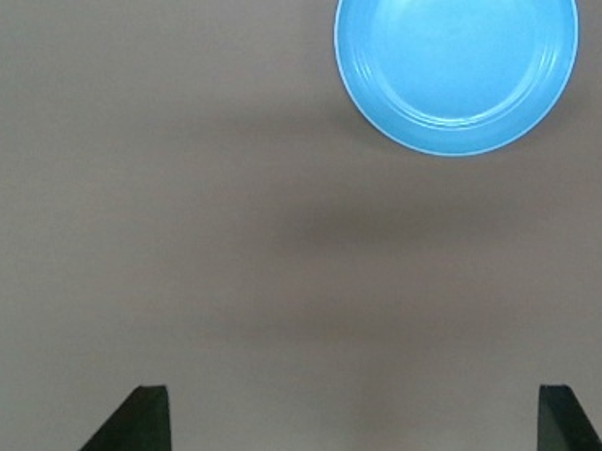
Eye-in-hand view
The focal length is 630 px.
Which way to the blue plate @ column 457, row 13 from the tool tip, left or right? right
In the image seen by the wrist camera, must the arm shift upward or downward to aim at the blue plate? up
